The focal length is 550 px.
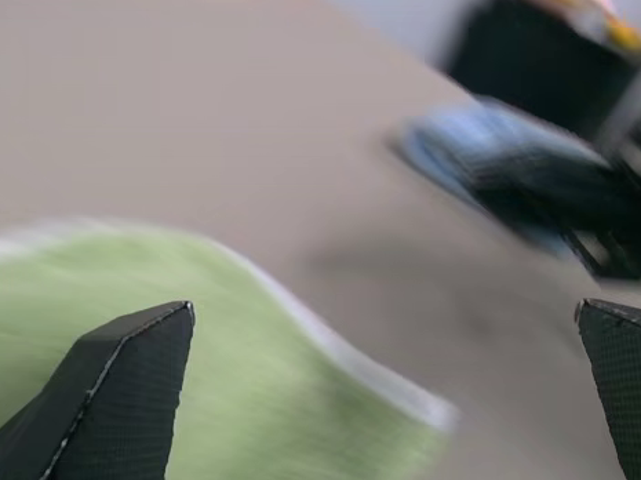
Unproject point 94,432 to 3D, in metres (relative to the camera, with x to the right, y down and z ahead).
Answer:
(-0.027, 0.023, 0.064)

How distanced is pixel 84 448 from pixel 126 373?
0.01 metres

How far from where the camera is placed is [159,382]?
0.09 metres

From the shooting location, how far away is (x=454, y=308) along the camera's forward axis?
299 millimetres

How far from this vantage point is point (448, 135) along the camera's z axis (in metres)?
0.45

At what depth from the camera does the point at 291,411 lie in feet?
0.66

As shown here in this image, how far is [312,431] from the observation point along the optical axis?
19.7 centimetres

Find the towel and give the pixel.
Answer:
(247, 402)

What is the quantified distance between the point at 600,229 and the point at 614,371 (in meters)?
0.14

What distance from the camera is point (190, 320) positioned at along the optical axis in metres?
0.10

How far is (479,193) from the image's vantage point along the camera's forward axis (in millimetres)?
203

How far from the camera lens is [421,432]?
0.22 meters

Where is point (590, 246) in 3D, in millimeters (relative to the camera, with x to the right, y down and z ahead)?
(110, 3, 218)

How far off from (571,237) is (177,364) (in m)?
0.17
